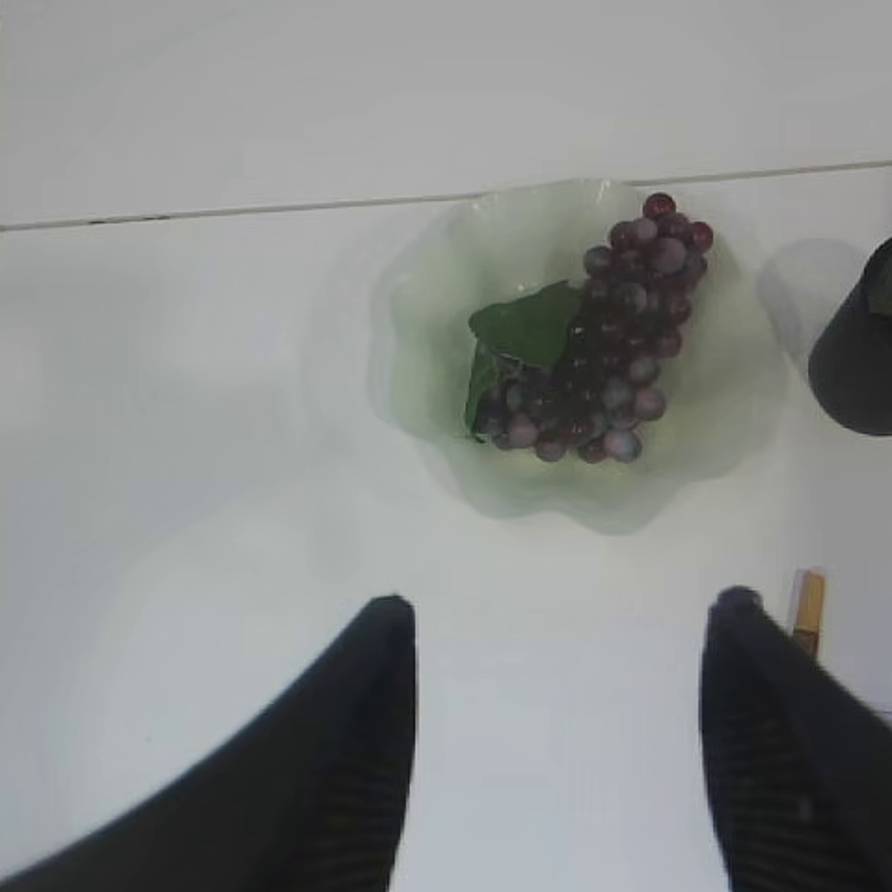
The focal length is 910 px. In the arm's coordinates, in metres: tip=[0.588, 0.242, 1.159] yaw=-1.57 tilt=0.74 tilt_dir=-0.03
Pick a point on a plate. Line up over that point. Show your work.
Plate: at (410, 352)
Where the gripper would land: (525, 745)
Offset right in the image ≈ -0.070 m
Offset up in the image ≈ 0.207 m
Image right, in the arm's axes = (cos(yaw), sin(yaw)) = (cos(-1.57), sin(-1.57)) = (0.001, -1.000)
Image up, in the arm's axes = (-sin(yaw), cos(yaw)) = (1.000, 0.001)
Move = offset right × image right + offset up × image up = -0.070 × (0.001, -1.000) + 0.207 × (1.000, 0.001) = (0.207, 0.070) m
Goal = tip + move = (0.588, 0.242) + (0.207, 0.070) = (0.795, 0.312) m
Distance to move = √(0.207² + 0.070²) = 0.219 m
Already lined up (within 0.02 m)? 0.219 ≥ 0.02, so no
